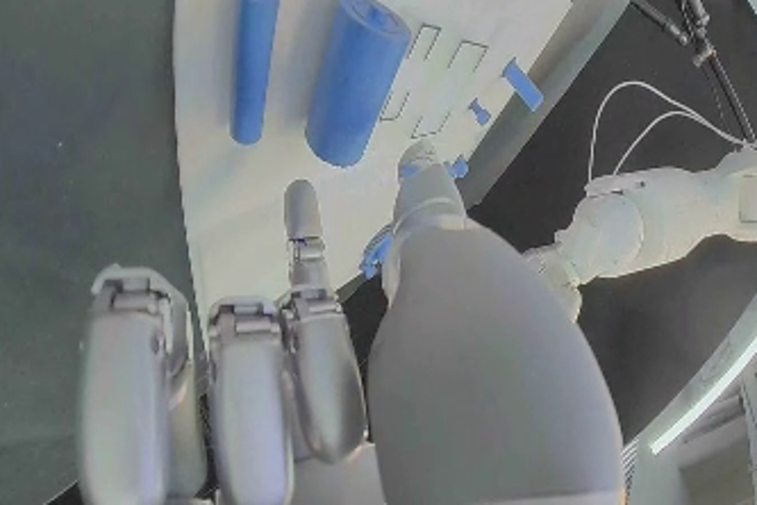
Q1. Grasp planning: width of the thick blue cylinder located at (x=355, y=78), in m? No need to be exact. Use a full sentence.
A1. The thick blue cylinder located at (x=355, y=78) measures 0.03 m across.

Q2. what's the real distance the thick blue cylinder located at (x=355, y=78) to the thin blue cylinder located at (x=255, y=62)
Measure in m. No need to be exact. Use a full sentence.
A2. The real-world distance between the thick blue cylinder located at (x=355, y=78) and the thin blue cylinder located at (x=255, y=62) is approximately 0.04 m.

Q3. Which is at a greater distance from the camera, the thin blue cylinder located at (x=255, y=62) or the thick blue cylinder located at (x=355, y=78)? Use a full sentence.
A3. For the thin blue cylinder located at (x=255, y=62) versus the thick blue cylinder located at (x=355, y=78), the deeper object is the thick blue cylinder.

